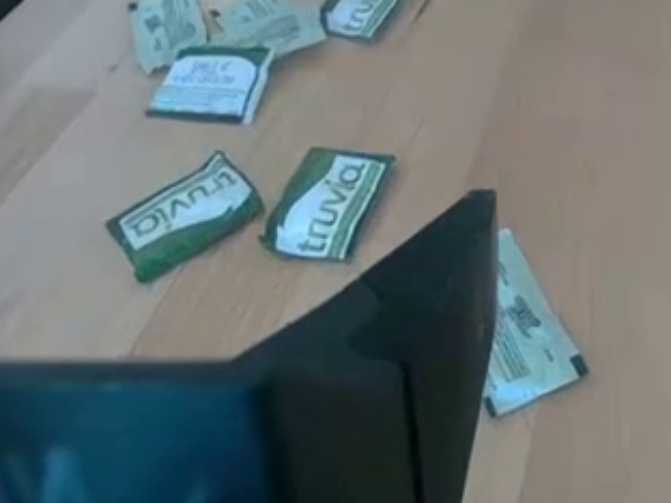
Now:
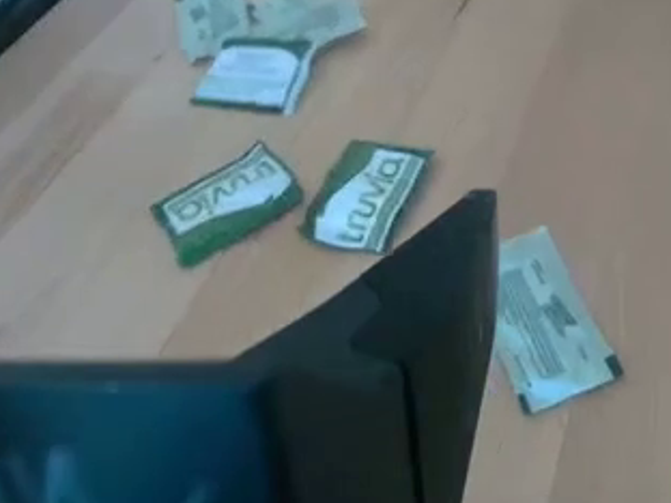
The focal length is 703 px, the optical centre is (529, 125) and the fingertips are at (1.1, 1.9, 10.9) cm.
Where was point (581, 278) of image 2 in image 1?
[546, 280]
